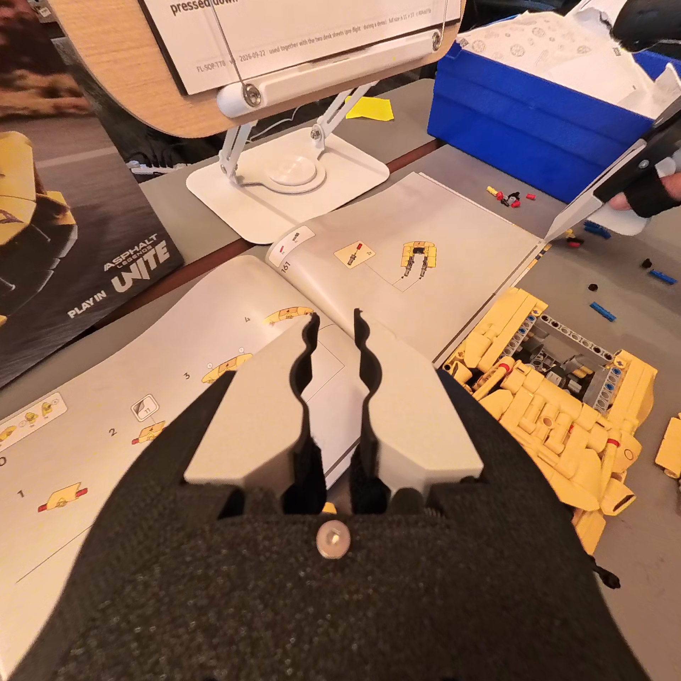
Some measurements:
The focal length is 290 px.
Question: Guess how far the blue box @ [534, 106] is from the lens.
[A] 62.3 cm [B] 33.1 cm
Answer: [B] 33.1 cm

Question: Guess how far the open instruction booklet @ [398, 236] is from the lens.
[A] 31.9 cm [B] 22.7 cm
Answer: [A] 31.9 cm

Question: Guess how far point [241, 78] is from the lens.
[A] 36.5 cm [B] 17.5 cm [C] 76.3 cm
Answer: [B] 17.5 cm

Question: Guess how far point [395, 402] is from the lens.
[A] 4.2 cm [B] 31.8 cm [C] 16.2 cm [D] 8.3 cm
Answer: [D] 8.3 cm

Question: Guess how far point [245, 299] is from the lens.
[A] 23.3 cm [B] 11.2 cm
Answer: [A] 23.3 cm

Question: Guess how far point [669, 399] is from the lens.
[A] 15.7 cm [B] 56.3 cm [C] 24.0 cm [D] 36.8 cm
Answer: [C] 24.0 cm

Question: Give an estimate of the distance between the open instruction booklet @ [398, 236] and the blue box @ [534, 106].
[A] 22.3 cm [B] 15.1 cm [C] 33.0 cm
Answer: [A] 22.3 cm

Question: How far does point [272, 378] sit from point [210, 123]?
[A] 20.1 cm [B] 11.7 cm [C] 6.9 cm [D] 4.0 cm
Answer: [A] 20.1 cm

